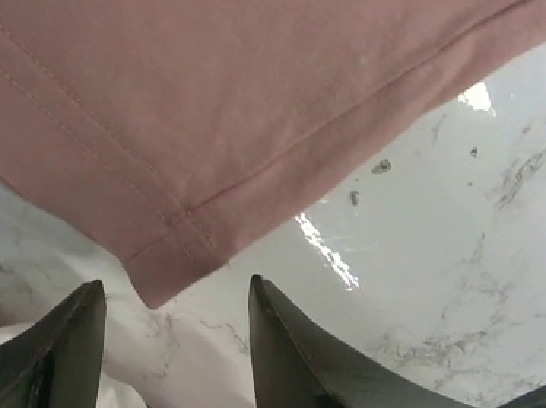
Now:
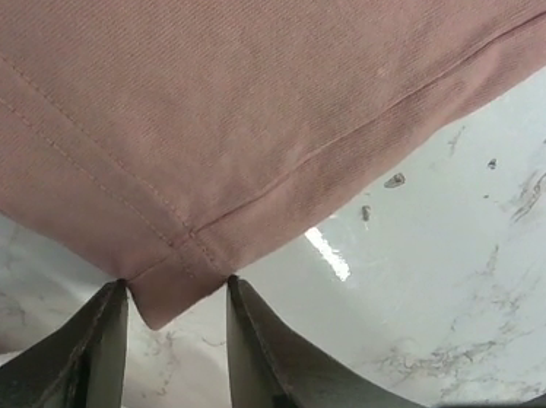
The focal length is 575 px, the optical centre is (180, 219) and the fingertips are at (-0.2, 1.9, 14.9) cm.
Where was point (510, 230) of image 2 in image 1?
[494, 219]
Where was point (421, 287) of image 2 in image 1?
[411, 274]
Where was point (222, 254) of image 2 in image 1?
[217, 232]
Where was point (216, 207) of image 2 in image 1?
[211, 188]
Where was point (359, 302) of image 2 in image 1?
[352, 287]
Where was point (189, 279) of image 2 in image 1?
[186, 258]
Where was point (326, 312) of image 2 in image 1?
[319, 297]
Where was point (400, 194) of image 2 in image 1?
[387, 180]
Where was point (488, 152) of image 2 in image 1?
[469, 140]
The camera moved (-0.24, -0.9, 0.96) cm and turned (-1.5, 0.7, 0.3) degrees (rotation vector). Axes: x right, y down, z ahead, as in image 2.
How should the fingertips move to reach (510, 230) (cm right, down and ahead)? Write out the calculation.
Same point in image 1: (494, 219)
Lens distortion: small
Without the rotation = (494, 219) rotated by (1.5, -0.7, -0.3) degrees = (485, 202)
Parallax in y = 202 − 230 = -28 px
Pixels from centre = 202 − 219 = -17 px
Depth = (focal length × move down − pixels from centre × move ahead) ÷ parallax = (575 × (-0.9) − (-17) × 0.96) ÷ (-28) = (-517.5 − (-16.32)) ÷ (-28) = -501.18 ÷ (-28) = 17.9 cm
Right of the camera = (x − centre x) × depth ÷ focal length = (510 − 180) × 17.9 ÷ 575 = 10.3 cm
Down from the camera = (y − centre y) × depth ÷ focal length = (230 − 219) × 17.9 ÷ 575 = 0.3 cm
Offset = (right, down, depth) − fingertips = (10.3, 0.3, 17.9) − (-0.2, 1.9, 14.9) = (10.5, -1.6, 3.0) cm
Between the fingers? no
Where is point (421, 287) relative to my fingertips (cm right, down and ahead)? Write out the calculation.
Same point in image 1: (411, 274)
Lens distortion: small
Without the rotation = (411, 274) rotated by (1.5, -0.7, -0.3) degrees = (403, 257)
Parallax in y = 257 − 287 = -30 px
Pixels from centre = 257 − 219 = 38 px
Depth = (focal length × move down − pixels from centre × move ahead) ÷ parallax = (575 × (-0.9) − 38 × 0.96) ÷ (-30) = (-517.5 − 36.48) ÷ (-30) = -553.98 ÷ (-30) = 18.5 cm
Right of the camera = (x − centre x) × depth ÷ focal length = (421 − 180) × 18.5 ÷ 575 = 7.8 cm
Down from the camera = (y − centre y) × depth ÷ focal length = (287 − 219) × 18.5 ÷ 575 = 2.2 cm
Offset = (right, down, depth) − fingertips = (7.8, 2.2, 18.5) − (-0.2, 1.9, 14.9) = (8.0, 0.3, 3.6) cm
Between the fingers? no
